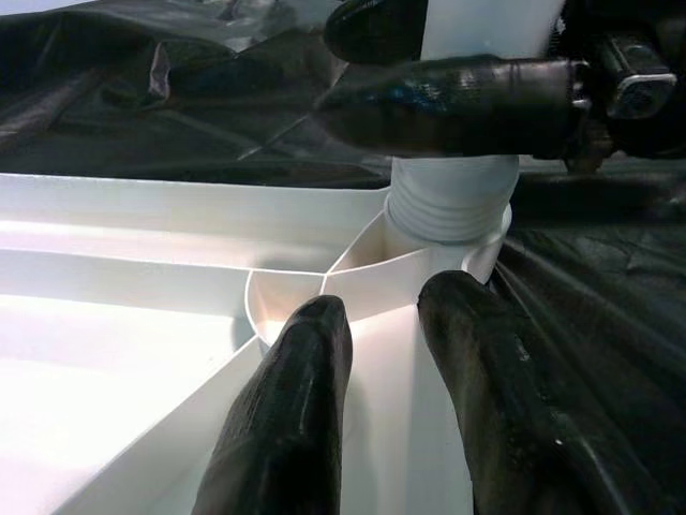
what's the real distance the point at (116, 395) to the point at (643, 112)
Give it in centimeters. 18.7 cm
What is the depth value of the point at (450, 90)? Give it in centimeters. 10.2 cm
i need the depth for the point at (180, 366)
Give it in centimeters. 16.8 cm
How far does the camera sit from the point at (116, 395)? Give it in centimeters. 16.1 cm
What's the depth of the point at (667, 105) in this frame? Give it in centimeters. 10.3 cm
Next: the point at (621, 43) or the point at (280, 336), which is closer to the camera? The point at (280, 336)
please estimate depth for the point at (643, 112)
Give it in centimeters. 10.4 cm
